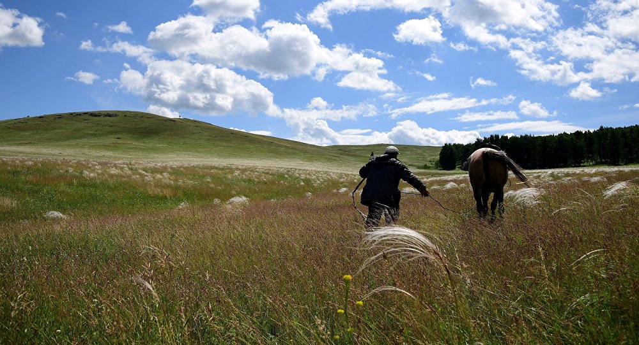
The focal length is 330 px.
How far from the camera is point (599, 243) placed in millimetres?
3512

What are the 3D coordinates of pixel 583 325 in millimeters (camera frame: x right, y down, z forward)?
(1776, 1031, 2230)

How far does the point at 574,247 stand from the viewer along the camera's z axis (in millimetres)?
3463

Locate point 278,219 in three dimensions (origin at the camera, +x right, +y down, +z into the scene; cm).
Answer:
(-107, 124, 879)

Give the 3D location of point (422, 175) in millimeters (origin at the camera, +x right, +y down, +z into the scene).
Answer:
(19087, 476, 61750)

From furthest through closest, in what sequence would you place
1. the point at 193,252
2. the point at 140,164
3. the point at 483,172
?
1. the point at 140,164
2. the point at 483,172
3. the point at 193,252

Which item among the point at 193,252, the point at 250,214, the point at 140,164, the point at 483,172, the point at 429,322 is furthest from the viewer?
the point at 140,164

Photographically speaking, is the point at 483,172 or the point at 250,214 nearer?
the point at 483,172

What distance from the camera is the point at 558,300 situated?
2619 millimetres

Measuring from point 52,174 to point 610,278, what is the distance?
74.5ft

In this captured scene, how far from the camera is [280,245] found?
551cm

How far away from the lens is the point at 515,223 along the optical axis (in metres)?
5.41

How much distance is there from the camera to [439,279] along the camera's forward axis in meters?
2.70

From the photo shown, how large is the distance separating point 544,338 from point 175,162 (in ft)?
140

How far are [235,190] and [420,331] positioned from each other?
21.0 meters

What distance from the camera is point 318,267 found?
12.6 ft

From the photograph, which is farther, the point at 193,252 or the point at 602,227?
the point at 193,252

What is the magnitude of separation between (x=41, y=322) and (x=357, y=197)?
14397 mm

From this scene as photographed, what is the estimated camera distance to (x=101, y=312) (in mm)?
2885

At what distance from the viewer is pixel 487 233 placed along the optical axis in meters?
4.55

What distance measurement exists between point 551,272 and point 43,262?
6363 mm

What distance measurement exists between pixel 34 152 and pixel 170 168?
111 ft

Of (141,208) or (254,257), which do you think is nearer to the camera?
(254,257)
